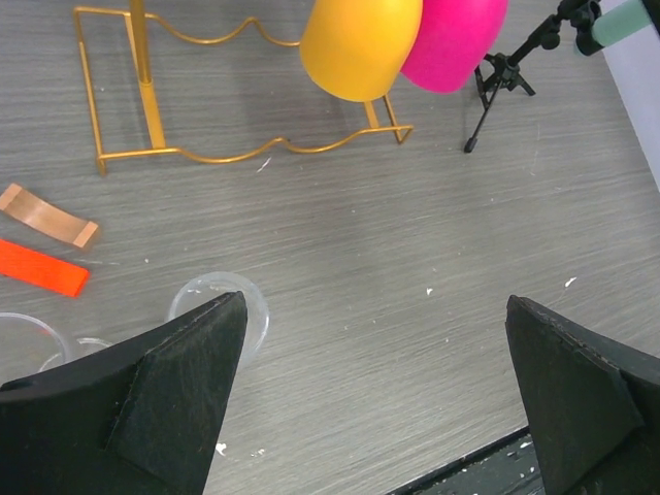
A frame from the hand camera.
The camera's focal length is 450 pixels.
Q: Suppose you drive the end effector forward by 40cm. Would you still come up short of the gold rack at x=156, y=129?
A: No.
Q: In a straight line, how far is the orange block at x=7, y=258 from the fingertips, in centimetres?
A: 38.5
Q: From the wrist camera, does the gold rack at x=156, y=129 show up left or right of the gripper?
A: left
